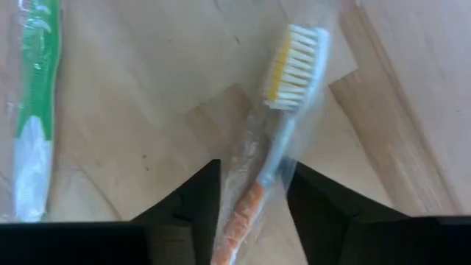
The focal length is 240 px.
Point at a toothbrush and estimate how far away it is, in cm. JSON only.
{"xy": [299, 62], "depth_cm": 8.6}
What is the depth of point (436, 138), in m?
0.10
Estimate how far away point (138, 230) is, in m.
0.03
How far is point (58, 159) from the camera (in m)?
0.11
